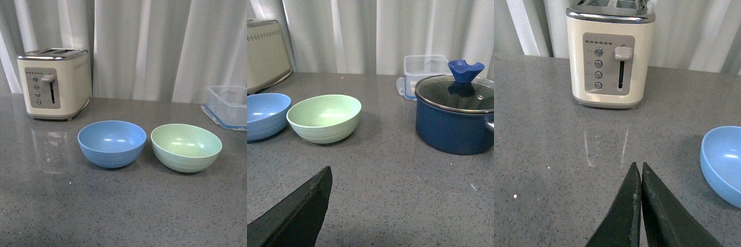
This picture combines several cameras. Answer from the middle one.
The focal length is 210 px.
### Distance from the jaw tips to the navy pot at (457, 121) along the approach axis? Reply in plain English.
Still 191 mm.

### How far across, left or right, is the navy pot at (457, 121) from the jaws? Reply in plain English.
I'd say 83 mm to the right.

